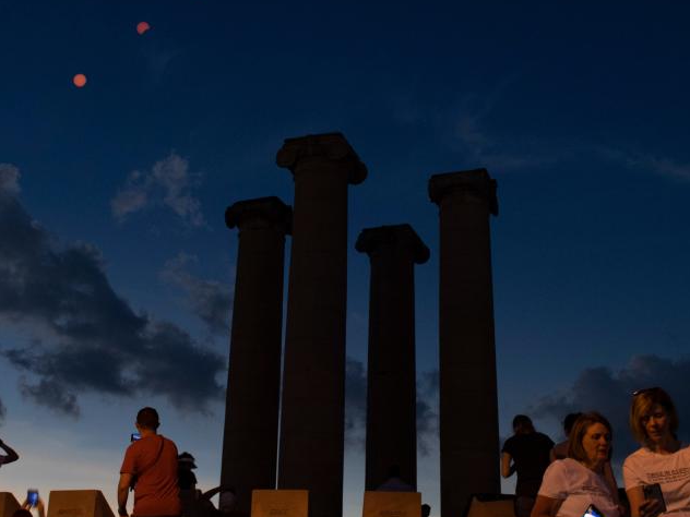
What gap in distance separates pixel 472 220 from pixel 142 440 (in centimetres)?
1653

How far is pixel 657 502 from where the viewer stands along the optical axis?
4970 millimetres

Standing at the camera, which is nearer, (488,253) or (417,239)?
(488,253)

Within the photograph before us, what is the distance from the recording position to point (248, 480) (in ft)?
87.1

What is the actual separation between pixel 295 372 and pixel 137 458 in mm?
13398

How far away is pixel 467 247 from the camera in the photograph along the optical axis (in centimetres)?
2551

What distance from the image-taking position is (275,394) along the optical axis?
27.8m

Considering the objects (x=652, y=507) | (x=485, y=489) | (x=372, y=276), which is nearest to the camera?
(x=652, y=507)

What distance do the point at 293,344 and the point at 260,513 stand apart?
10.8 meters

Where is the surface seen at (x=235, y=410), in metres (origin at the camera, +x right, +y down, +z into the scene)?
(-3.19, 4.46, 27.27)

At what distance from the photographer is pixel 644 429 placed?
17.2 ft

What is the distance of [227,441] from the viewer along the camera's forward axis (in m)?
27.2

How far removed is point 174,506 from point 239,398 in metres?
16.9

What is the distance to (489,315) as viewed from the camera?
82.1ft

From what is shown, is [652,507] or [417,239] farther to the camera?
[417,239]

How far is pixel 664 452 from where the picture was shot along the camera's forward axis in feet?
17.2

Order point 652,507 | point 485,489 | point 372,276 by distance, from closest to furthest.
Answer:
point 652,507 < point 485,489 < point 372,276

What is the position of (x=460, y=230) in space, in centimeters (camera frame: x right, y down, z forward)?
(319, -76, 2567)

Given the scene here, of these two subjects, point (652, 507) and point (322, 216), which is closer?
point (652, 507)

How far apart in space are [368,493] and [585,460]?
844cm

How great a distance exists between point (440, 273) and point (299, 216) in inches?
164

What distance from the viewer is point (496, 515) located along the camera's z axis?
1317 centimetres

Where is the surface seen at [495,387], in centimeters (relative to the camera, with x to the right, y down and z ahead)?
(400, 344, 2469)
